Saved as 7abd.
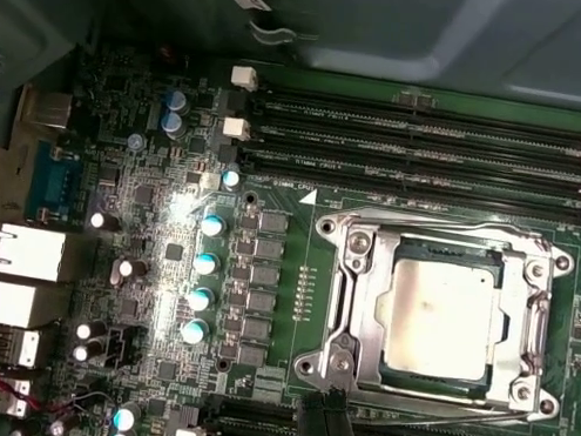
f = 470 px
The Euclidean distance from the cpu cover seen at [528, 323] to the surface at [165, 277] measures fourteen centimetres.
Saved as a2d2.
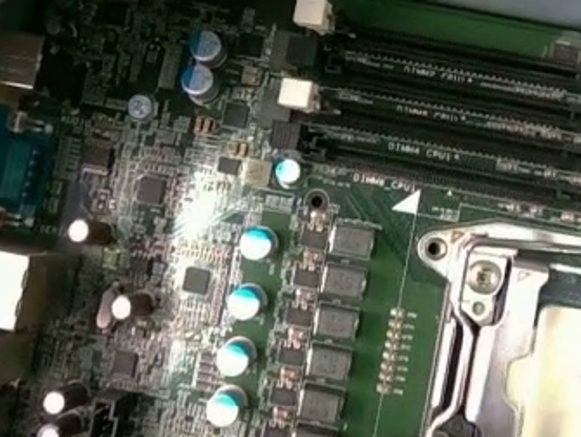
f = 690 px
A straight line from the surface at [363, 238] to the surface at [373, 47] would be five centimetres long.
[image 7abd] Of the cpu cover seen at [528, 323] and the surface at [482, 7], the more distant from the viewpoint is the cpu cover seen at [528, 323].
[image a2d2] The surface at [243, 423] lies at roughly eighteen centimetres from the camera.
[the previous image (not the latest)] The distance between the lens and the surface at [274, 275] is eighteen centimetres.
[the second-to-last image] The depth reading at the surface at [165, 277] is eighteen centimetres.
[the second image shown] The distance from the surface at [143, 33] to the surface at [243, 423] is ten centimetres.
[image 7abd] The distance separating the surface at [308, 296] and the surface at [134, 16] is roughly twelve centimetres.
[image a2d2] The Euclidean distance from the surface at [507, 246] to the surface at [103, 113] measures eleven centimetres.
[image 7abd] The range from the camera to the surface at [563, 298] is eighteen centimetres.
